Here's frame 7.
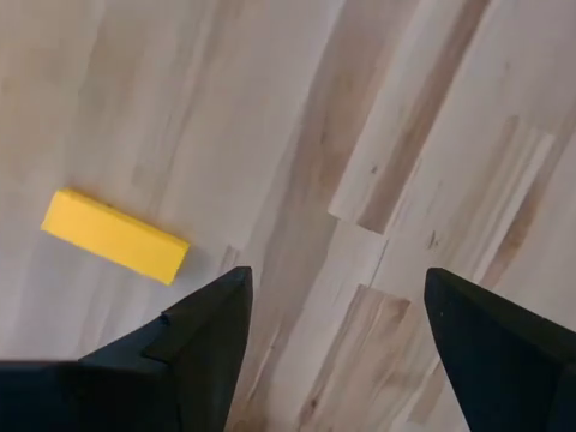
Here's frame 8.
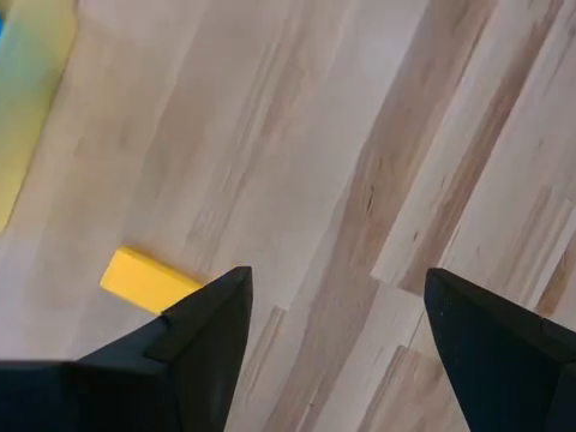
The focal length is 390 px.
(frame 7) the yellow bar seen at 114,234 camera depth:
0.259 metres.
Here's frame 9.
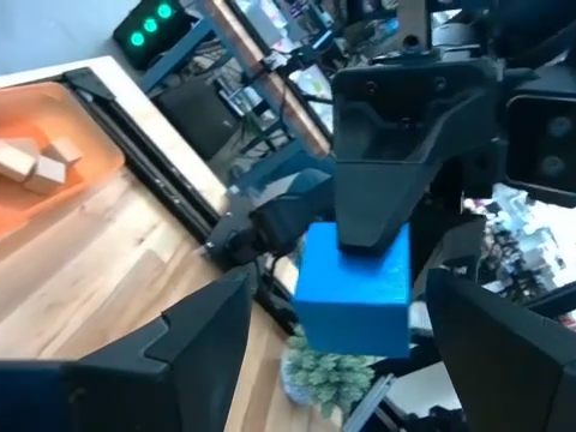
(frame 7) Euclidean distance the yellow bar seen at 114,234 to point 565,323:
0.346 metres.
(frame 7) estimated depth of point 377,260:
0.281 metres.
